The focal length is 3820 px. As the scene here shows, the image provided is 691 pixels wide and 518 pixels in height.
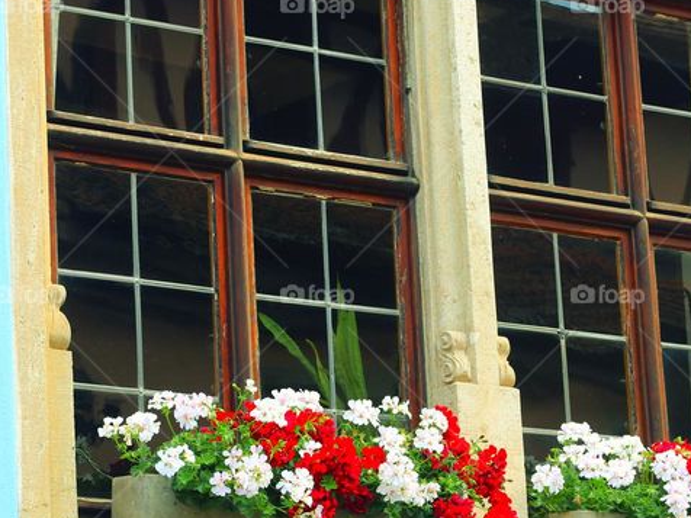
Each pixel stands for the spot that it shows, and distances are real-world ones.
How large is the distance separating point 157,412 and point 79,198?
624 mm

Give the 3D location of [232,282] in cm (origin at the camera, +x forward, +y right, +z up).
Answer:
(1041, -31, -6)

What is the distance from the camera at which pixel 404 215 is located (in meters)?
11.0

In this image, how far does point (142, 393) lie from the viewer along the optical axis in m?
10.1

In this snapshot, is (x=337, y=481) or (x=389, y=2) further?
(x=389, y=2)

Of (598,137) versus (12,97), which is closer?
(12,97)

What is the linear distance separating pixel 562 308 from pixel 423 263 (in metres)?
0.62

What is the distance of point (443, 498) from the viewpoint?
9.64 meters

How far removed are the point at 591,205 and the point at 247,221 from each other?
1354 millimetres

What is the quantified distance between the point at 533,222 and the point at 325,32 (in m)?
0.86

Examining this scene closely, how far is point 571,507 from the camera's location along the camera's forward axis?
34.4ft

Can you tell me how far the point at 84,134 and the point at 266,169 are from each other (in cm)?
63

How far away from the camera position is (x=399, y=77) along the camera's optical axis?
11179mm

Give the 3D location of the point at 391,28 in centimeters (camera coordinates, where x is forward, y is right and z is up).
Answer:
(1124, 13, 68)

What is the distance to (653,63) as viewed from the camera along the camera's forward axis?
12078mm

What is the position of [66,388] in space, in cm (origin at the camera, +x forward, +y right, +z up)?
(960, -70, -33)

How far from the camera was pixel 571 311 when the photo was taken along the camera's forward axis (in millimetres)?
11334

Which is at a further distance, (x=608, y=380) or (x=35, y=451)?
(x=608, y=380)

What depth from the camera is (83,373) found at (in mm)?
10005

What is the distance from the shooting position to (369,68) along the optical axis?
1115 cm

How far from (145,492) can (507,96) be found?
2.58 m
